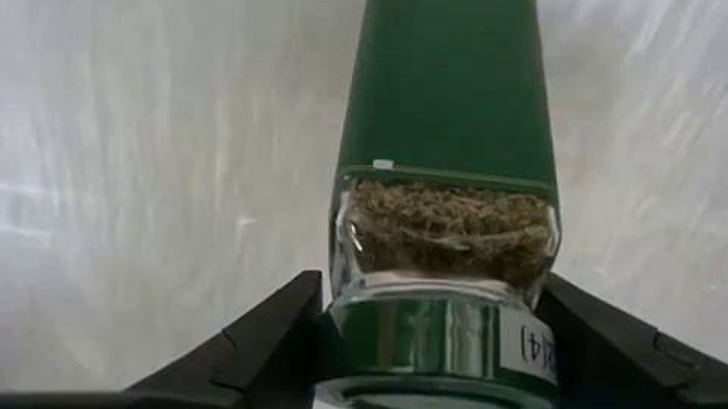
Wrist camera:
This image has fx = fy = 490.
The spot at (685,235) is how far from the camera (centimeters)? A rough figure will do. around 18 centimeters
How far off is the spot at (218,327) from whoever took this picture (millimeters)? around 212 millimeters
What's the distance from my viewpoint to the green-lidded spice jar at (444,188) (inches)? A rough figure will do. around 3 inches
